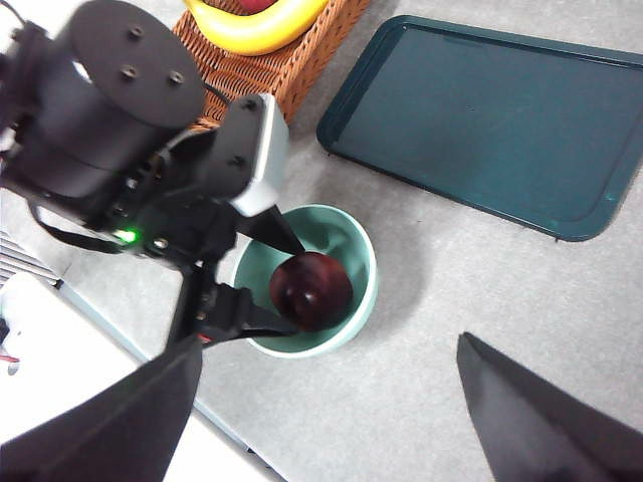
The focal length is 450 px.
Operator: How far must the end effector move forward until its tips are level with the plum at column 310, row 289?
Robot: 7.4 inches forward.
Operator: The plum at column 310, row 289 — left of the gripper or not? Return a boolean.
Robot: true
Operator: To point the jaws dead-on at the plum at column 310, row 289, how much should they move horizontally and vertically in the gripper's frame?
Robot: 0.6 inches left and 3.1 inches down.
